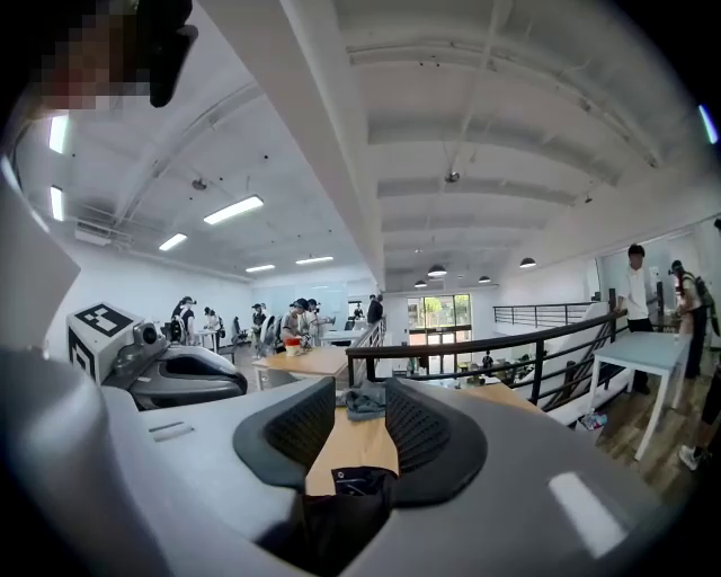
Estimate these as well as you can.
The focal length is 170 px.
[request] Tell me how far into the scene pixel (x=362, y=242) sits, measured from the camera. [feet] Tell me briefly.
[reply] It's about 7.3 feet away.
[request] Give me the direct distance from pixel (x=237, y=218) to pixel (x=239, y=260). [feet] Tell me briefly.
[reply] 9.5 feet
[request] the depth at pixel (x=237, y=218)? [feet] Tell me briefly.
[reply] 11.5 feet, roughly.
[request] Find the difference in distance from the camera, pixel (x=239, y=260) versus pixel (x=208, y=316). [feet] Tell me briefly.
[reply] Around 4.6 feet, I think.
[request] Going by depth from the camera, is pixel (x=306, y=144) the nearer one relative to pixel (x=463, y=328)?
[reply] yes
